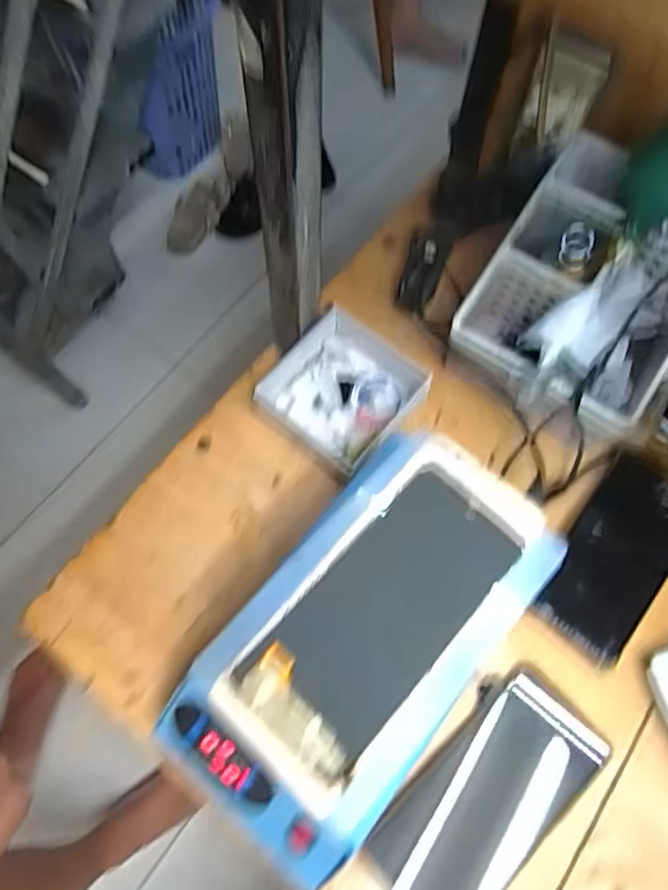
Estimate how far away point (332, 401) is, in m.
0.469
